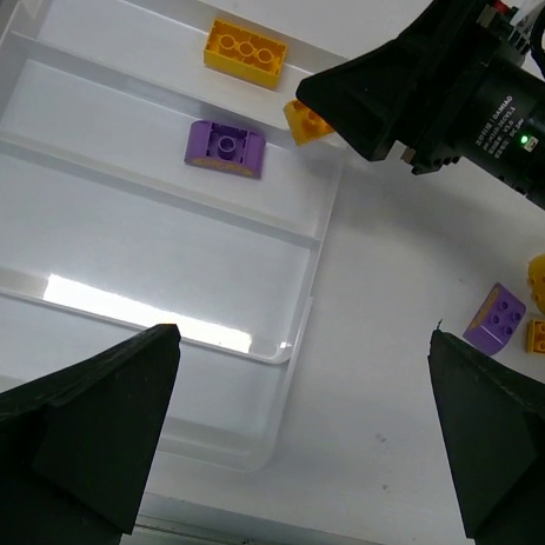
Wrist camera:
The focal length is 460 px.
Question: I need the distance between the fingertips and the loose purple brick at (x=497, y=318).
Answer: 12.2 in

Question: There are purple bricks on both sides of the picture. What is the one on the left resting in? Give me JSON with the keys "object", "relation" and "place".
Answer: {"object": "left purple brick", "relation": "in", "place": "white tray"}

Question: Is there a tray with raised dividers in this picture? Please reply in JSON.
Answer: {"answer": "yes"}

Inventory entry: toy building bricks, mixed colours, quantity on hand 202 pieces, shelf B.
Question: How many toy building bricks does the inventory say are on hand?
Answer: 202 pieces

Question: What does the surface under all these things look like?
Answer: It is a plain, smooth white surface with a few small marks on it.

